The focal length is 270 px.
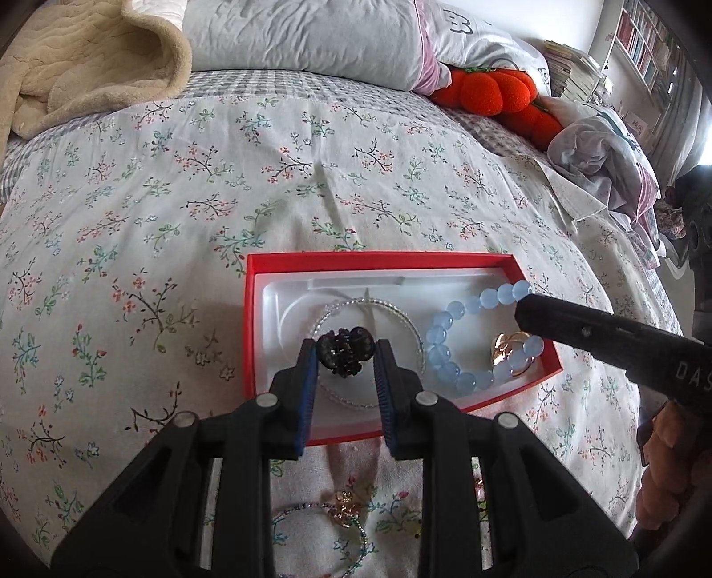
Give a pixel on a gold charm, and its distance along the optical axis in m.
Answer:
(342, 511), 0.112 m

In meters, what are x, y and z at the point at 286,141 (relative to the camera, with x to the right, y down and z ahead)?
(-0.069, -0.167, 0.294)

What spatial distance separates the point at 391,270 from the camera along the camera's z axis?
0.159 m

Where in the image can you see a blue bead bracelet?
(445, 355)

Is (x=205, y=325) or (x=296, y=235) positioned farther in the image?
(x=296, y=235)

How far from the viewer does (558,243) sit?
1.035 ft

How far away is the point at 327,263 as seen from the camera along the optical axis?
0.146 meters

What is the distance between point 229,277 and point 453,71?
0.792 meters

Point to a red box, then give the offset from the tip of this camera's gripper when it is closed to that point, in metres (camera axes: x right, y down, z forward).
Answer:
(249, 320), offset (-0.042, -0.017, -0.014)

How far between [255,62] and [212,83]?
16.7cm

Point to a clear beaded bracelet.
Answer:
[400,313]

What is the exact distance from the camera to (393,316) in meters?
0.150

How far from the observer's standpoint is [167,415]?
4.62 inches

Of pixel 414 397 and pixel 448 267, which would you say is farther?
pixel 448 267

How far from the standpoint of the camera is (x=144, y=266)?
0.168 m

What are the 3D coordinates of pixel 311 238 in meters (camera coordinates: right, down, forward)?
(-0.025, -0.033, 0.210)

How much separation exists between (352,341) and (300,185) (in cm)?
21.2

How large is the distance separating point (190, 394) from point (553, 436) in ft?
0.891

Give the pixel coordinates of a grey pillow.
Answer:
(302, 35)

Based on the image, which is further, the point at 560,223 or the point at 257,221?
the point at 560,223

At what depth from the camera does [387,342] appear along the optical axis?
0.115 meters

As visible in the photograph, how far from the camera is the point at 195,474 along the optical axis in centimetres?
5.0
